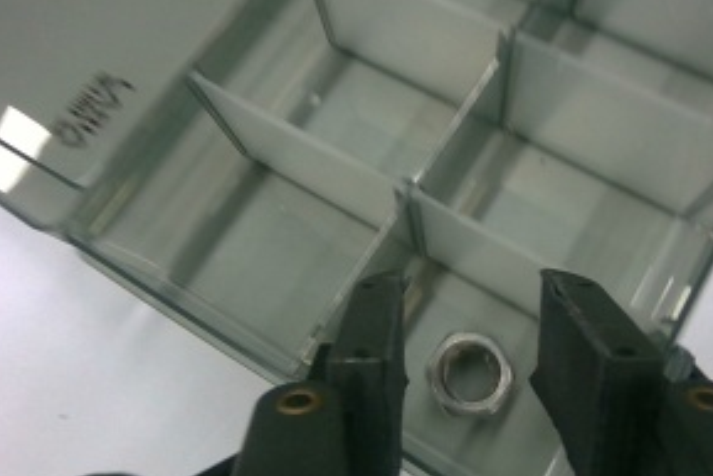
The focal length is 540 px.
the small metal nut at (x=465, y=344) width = 2 centimetres
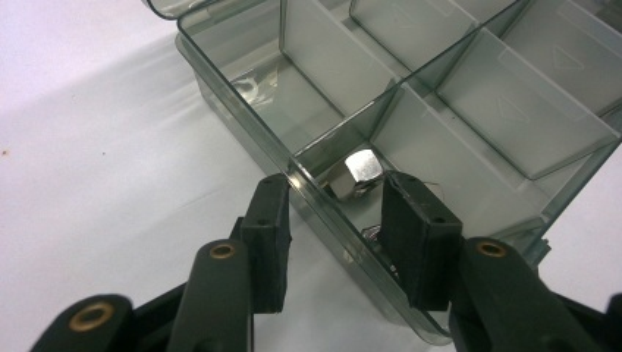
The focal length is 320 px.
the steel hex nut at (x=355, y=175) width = 2 centimetres
